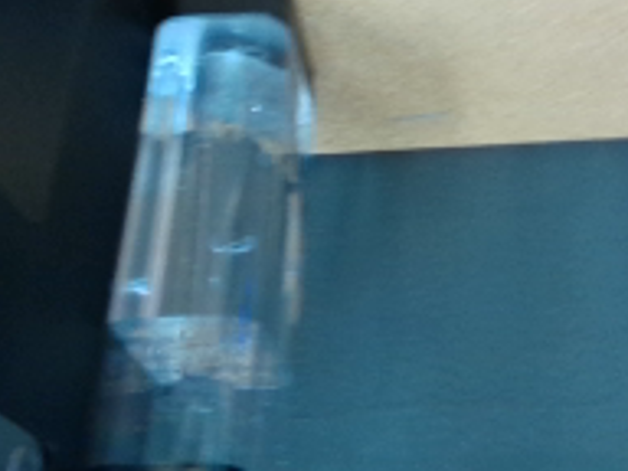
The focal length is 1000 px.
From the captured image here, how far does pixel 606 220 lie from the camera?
69.6 centimetres

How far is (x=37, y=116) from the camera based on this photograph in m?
0.467

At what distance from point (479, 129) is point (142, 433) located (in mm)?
351

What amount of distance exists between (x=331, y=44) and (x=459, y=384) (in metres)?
0.239

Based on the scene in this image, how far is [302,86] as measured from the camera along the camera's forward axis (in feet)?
2.032

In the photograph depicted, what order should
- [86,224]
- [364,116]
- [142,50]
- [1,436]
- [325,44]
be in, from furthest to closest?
[364,116] > [325,44] > [142,50] > [86,224] > [1,436]

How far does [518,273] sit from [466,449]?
128mm

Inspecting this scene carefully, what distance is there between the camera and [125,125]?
0.531 meters

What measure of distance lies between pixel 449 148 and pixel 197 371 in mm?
325

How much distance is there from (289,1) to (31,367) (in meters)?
0.263

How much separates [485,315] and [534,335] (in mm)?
36

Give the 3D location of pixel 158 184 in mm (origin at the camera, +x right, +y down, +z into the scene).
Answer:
(-81, -27, 535)

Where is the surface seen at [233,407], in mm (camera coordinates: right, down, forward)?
(-36, 79, 473)

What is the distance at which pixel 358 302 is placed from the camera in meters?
0.705

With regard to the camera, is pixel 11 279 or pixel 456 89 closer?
pixel 11 279

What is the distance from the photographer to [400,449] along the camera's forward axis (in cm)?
65.4

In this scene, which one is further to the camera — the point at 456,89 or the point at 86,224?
the point at 456,89

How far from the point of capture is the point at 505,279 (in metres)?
0.692

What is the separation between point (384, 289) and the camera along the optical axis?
27.77 inches

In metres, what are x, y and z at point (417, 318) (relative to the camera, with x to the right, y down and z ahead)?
(0.071, 0.058, 0.691)

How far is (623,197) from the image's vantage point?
0.701 meters

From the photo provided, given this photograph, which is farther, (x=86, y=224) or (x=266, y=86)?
(x=266, y=86)

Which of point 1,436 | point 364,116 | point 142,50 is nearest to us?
point 1,436
